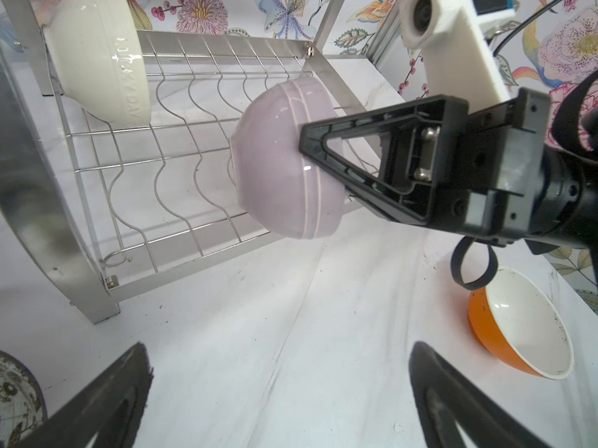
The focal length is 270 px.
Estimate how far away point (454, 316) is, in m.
0.347
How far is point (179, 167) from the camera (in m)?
0.320
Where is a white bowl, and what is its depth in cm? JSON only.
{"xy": [91, 33], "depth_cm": 20.7}
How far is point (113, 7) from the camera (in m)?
0.211
